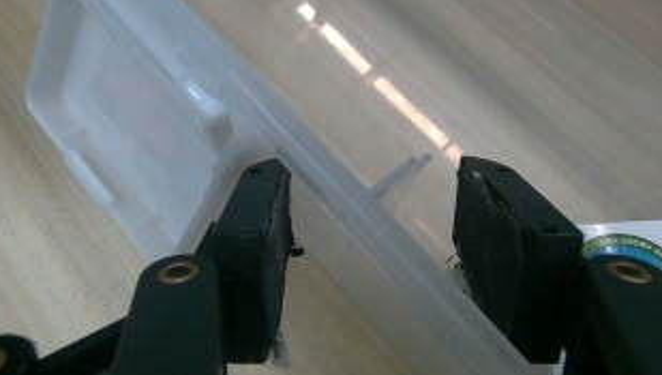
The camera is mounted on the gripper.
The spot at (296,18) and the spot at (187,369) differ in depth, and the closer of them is the spot at (187,369).
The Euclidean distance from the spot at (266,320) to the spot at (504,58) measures eighteen centimetres.
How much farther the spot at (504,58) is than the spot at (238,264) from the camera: thirteen centimetres.
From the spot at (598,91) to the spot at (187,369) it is twenty-one centimetres.
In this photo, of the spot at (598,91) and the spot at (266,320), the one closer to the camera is the spot at (266,320).
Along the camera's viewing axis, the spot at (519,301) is eight centimetres out.
